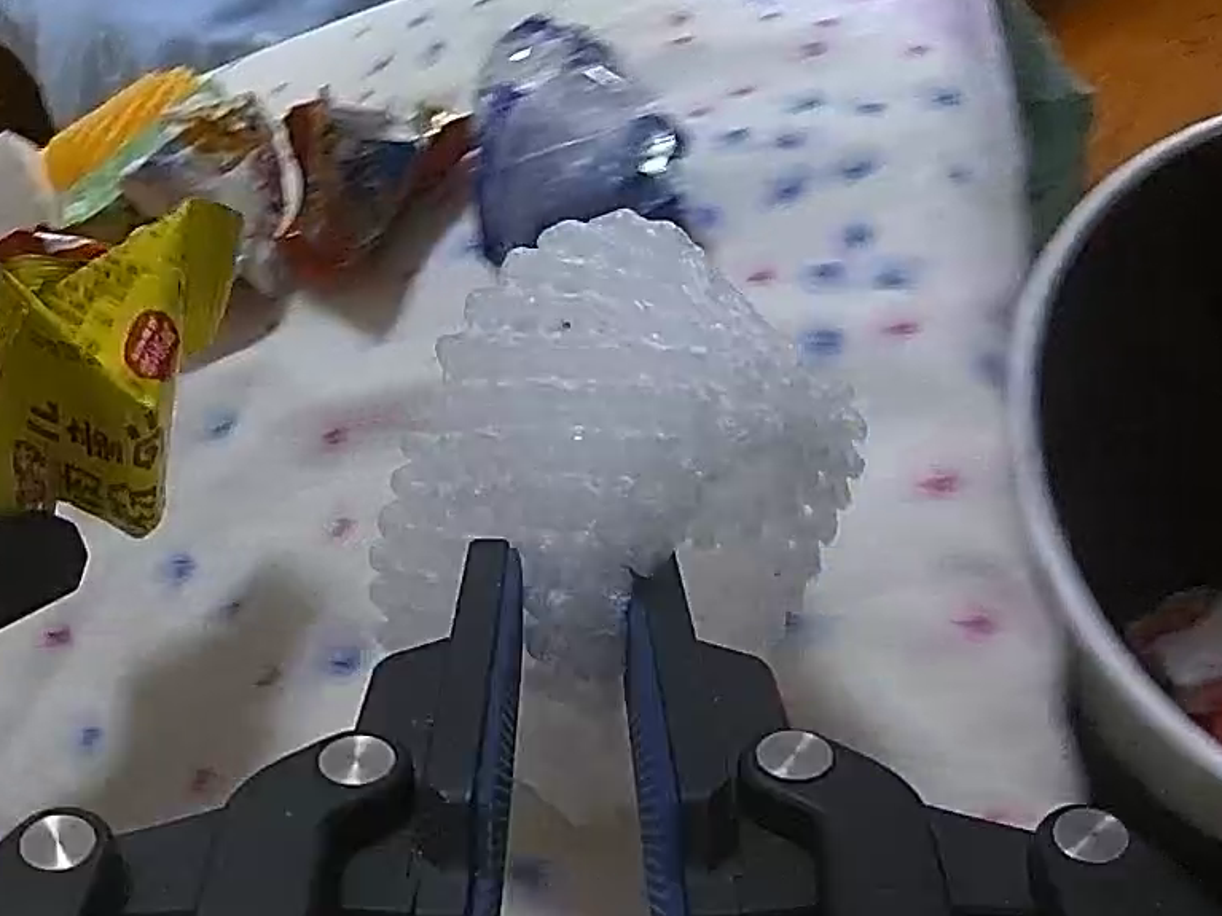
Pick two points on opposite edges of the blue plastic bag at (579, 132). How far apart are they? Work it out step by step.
Real span ≈ 4.7 cm
Endpoints: (475, 146), (670, 120)
Span in pixels = √((670 − 475)² + (146 − 120)²) = 197 px
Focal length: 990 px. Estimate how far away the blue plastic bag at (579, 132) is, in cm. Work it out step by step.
Distance from the camera = focal length × real span / span in pixels = 990 × 4.7 / 197 = 23.6 cm
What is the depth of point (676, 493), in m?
0.118
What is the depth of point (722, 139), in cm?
26.3
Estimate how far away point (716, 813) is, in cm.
7.2
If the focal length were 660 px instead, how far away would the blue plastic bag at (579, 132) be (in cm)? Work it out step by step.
Distance from the camera = focal length × real span / span in pixels = 660 × 4.7 / 197 = 15.7 cm
